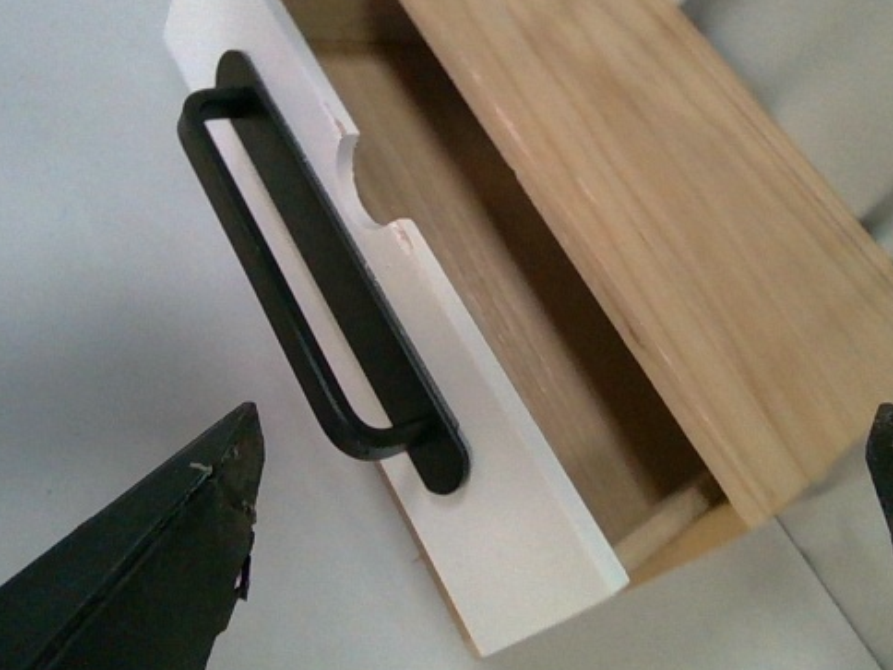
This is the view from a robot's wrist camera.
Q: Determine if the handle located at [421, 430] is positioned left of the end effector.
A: Yep.
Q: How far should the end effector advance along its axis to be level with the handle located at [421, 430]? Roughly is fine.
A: 11 centimeters.
